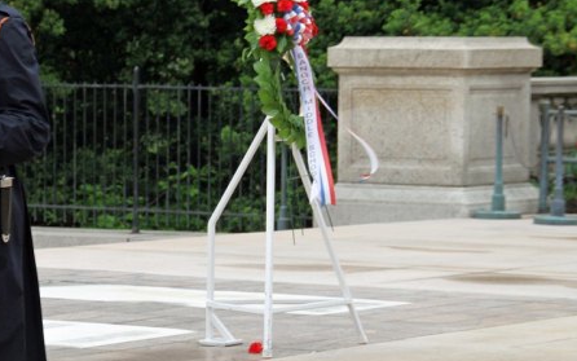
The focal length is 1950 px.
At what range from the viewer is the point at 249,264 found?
14806 millimetres

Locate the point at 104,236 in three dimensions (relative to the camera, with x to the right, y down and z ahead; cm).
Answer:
(-204, 62, 2153)

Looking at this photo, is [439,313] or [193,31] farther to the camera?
[193,31]

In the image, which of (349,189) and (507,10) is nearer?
(349,189)

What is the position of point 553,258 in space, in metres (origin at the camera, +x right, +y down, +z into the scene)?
(2.07, 0.61, 15.34)

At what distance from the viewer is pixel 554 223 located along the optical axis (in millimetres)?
18584

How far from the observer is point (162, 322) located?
11320 mm

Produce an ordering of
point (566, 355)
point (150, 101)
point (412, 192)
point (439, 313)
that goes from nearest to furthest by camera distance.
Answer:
point (566, 355), point (439, 313), point (412, 192), point (150, 101)

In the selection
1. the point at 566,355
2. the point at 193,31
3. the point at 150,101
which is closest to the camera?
the point at 566,355

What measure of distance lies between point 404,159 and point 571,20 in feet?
26.5

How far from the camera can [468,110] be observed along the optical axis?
1964 centimetres

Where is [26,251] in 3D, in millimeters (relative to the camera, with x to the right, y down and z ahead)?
(-804, 219, 5958)

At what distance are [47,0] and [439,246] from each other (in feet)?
46.6

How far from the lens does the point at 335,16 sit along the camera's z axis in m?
28.6

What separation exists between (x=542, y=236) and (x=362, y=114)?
130 inches

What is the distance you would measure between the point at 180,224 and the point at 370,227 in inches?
247

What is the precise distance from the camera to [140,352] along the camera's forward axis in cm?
1010

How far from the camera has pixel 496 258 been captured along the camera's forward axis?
50.2 ft

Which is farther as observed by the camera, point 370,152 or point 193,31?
point 193,31

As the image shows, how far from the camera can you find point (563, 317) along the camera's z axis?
37.9 ft

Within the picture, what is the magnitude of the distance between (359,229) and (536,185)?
3285 millimetres

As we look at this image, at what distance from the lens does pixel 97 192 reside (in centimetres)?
2267

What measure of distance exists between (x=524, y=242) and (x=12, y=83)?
37.5 feet
